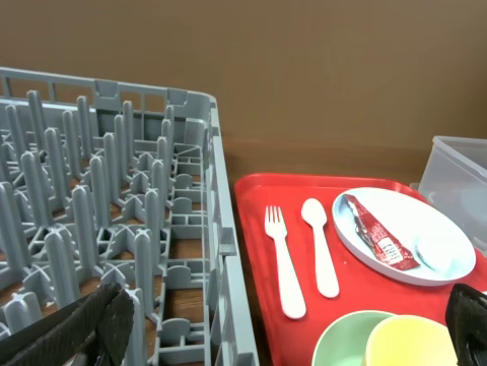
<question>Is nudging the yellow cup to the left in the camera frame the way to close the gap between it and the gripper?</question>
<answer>yes</answer>
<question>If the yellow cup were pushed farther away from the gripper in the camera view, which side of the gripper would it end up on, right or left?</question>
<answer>right</answer>
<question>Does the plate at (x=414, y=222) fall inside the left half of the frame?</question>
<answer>no</answer>
